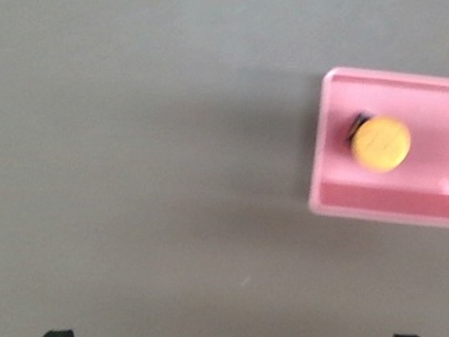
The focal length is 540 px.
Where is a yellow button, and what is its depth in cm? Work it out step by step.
Position in the image: (380, 142)
Endpoints: (368, 168), (393, 118)
Apparent size = sqrt((393 - 368)**2 + (168 - 118)**2) = 56 px
Real size ~ 4.1 cm
Depth = focal length * real size / apparent size = 540 * 4.1 / 56 = 39.5 cm
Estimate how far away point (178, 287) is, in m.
0.502
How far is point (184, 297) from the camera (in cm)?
50.4
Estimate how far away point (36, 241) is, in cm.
49.7
